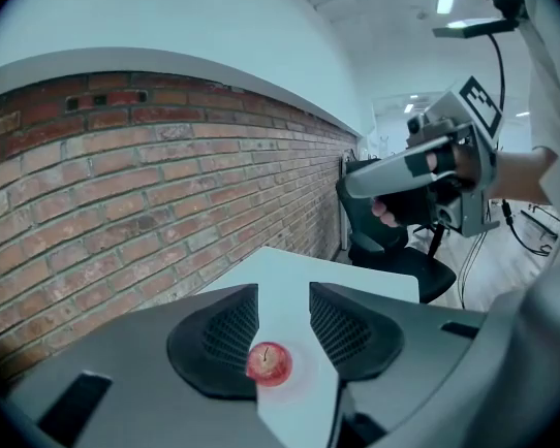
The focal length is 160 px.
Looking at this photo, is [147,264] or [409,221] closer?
[409,221]

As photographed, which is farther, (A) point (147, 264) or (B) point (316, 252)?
(B) point (316, 252)

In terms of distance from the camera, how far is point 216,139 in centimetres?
47.1

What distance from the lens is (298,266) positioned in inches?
20.64

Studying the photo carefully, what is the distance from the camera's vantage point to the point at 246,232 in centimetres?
62.2

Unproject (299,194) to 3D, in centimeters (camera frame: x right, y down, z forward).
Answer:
(11.6, -18.0, 92.8)

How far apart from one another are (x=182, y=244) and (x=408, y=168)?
1.717 feet

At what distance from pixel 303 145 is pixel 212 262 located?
0.856 metres

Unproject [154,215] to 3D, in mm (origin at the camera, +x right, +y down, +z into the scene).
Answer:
(-338, -19, 356)

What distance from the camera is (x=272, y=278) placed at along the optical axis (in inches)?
19.51

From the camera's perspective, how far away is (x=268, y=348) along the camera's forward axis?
21.6 centimetres

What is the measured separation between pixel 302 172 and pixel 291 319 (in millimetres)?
821

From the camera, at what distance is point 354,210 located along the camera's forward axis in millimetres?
981

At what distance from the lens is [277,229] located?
0.780 meters

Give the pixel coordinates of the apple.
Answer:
(269, 362)

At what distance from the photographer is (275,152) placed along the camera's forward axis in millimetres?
717

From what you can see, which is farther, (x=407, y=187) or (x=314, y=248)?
(x=314, y=248)

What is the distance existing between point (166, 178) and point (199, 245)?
0.744 ft
